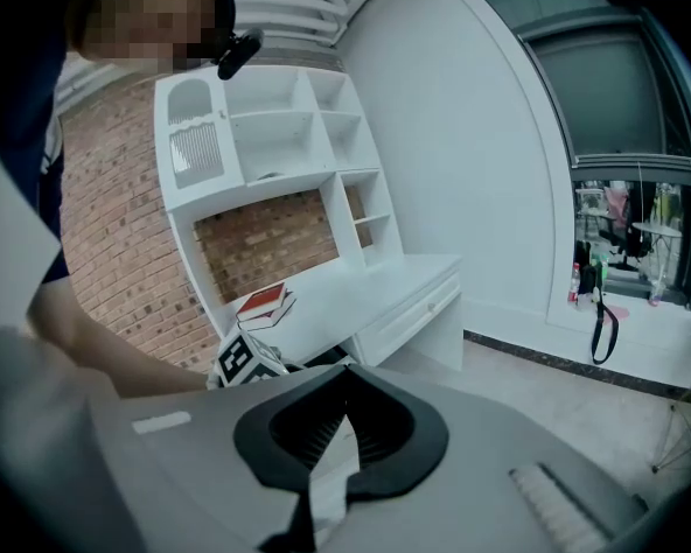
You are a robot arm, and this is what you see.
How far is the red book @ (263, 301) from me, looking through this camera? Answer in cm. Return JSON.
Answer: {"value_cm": 62.2}
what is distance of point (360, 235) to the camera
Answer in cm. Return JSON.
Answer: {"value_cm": 116.6}
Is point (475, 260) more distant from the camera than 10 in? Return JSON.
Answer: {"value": true}
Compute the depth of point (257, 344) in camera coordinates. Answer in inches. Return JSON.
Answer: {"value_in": 8.9}
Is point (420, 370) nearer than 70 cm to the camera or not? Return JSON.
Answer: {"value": false}
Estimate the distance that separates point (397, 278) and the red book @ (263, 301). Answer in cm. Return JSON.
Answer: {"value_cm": 52.2}
